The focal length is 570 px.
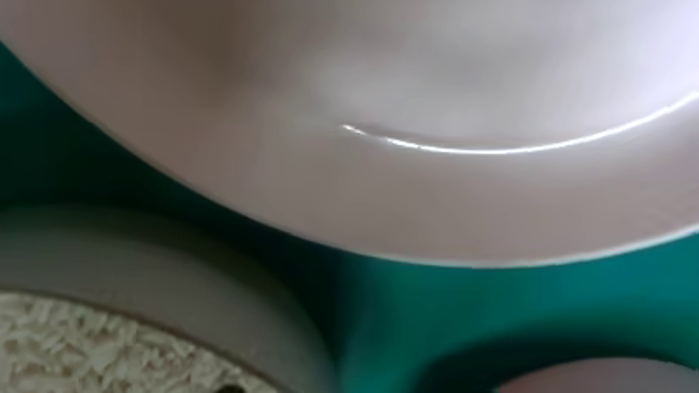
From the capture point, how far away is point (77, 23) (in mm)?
88

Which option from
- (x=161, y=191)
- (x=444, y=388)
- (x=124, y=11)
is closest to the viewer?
(x=124, y=11)

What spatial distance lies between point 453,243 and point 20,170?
0.275 feet

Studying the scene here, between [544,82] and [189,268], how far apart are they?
2.86 inches

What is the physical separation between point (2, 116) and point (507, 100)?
3.66 inches

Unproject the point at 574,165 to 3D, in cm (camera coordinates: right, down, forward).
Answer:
(4.1, -0.6, 10.4)

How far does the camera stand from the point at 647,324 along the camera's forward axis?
134mm

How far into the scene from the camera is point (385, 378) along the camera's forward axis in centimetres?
13.6

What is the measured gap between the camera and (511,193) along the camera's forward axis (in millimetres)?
104

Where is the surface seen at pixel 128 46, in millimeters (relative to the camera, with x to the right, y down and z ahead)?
(-35, -24, 92)

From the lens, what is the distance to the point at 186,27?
0.095 m

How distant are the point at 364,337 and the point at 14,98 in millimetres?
86

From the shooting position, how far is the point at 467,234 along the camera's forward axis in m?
0.101

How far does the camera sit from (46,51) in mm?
85

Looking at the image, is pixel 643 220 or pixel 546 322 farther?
pixel 546 322

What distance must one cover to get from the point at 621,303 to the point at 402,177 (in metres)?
0.067

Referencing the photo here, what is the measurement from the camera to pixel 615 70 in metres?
0.101

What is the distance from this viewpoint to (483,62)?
0.100 meters

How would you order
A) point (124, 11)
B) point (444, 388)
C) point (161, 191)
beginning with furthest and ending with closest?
1. point (444, 388)
2. point (161, 191)
3. point (124, 11)

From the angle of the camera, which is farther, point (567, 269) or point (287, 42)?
point (567, 269)

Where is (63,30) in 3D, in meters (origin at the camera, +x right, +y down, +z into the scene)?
(-0.043, -0.025, 0.087)

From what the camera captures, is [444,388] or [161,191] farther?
[444,388]

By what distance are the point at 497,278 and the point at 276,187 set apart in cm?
5.7
